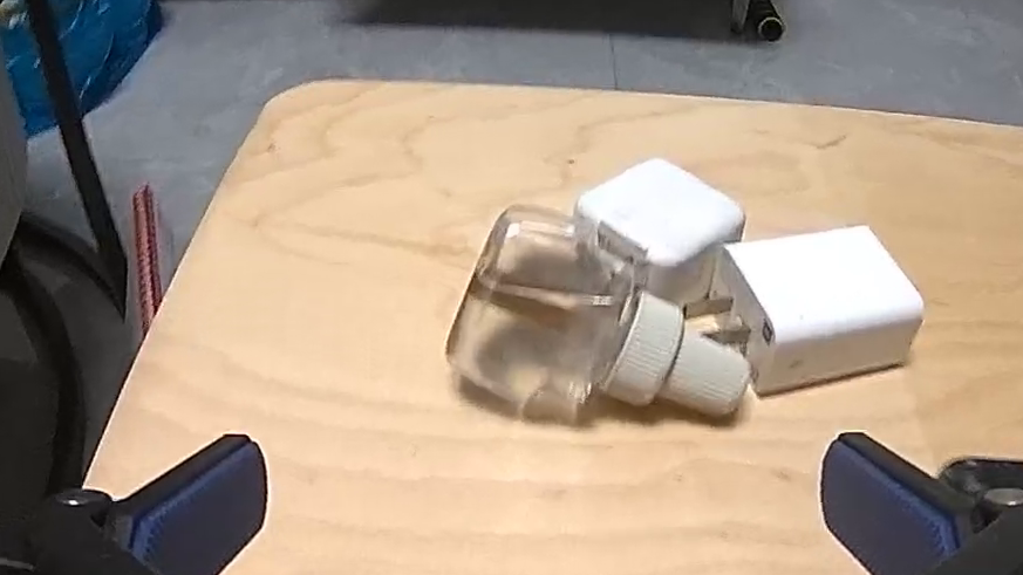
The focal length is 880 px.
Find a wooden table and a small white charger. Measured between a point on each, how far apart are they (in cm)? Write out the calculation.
Wooden table: pixel (432, 171), depth: about 30.7 cm
Small white charger: pixel (661, 221), depth: about 24.5 cm
Offset across the image: about 7.5 cm
Depth offset = 30.7 - 24.5 = 6.2 cm
Distance = sqrt(offset across the image^2 + depth offset^2) = sqrt(7.5^2 + 6.2^2) = 9.7 cm
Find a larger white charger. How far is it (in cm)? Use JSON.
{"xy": [826, 305], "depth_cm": 22.6}
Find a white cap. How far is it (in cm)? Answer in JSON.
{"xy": [647, 356], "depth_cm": 21.1}
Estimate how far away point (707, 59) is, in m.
1.173
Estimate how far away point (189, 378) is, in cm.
22.8
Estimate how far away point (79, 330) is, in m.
0.722
